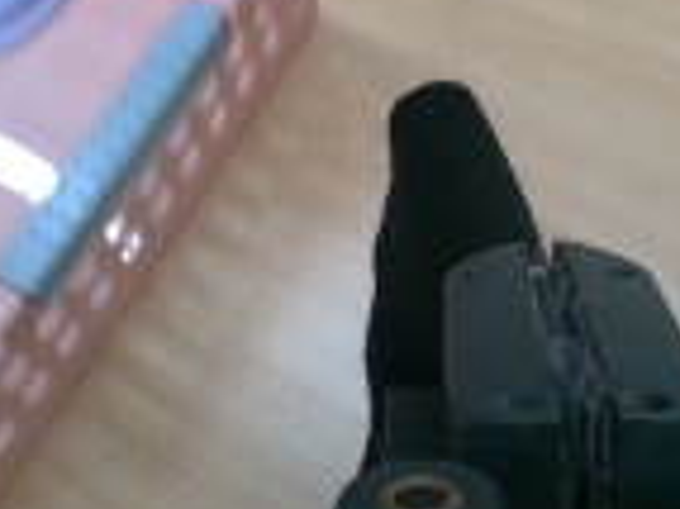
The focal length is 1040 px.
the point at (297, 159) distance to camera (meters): 0.323
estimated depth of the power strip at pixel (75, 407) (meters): Can't see any power strip
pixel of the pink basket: (106, 178)
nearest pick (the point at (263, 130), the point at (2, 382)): point at (2, 382)
